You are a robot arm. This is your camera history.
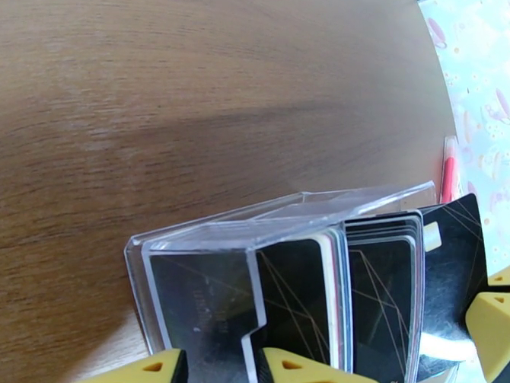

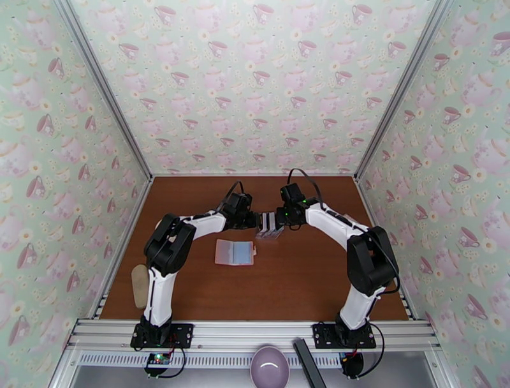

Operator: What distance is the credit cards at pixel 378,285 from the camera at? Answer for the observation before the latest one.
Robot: Approx. 9.2 cm
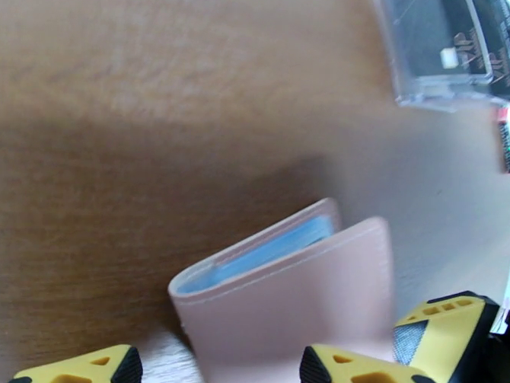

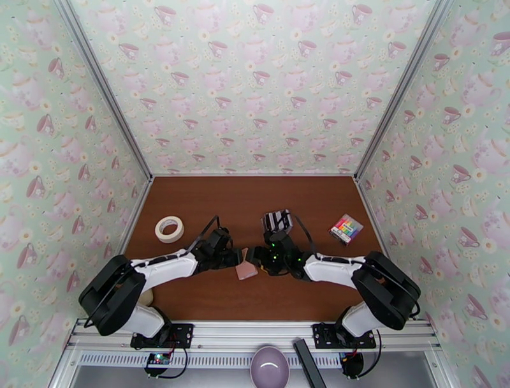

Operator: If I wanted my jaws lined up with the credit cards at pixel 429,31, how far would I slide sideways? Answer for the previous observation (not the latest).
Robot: 11.6 cm to the right
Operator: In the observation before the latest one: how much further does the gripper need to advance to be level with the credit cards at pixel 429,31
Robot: Approx. 10.8 cm
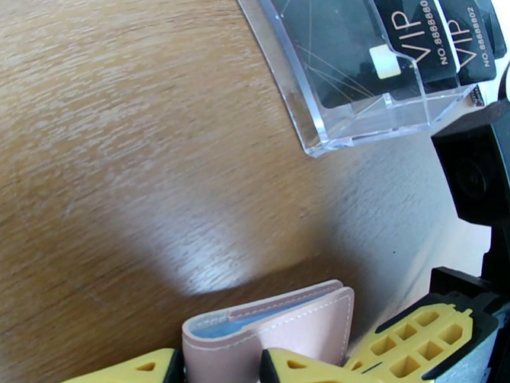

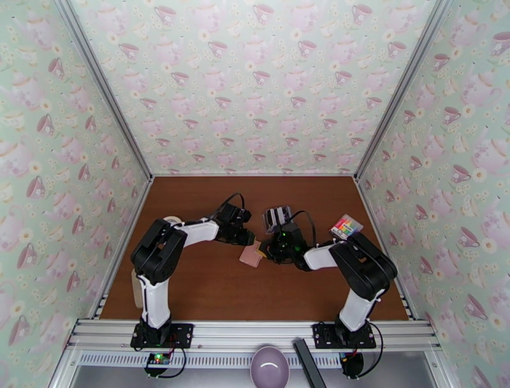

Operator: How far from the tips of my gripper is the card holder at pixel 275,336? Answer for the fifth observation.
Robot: Approx. 1.4 cm
